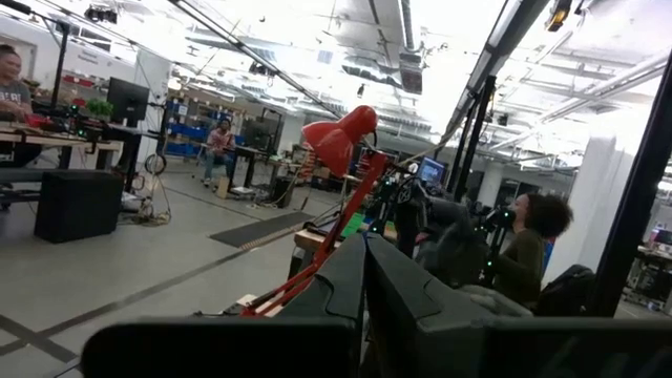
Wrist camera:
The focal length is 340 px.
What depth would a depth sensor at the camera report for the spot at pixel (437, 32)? 12.3 feet.
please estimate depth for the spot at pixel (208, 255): 11.2 feet.
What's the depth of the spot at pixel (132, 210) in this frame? 13.0 feet.
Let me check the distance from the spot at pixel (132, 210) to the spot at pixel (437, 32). 13.3 feet.
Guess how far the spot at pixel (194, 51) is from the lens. 17.8 feet.
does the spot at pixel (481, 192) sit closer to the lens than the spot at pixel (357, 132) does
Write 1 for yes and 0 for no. 0
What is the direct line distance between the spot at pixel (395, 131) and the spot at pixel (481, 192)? 5.2 feet.
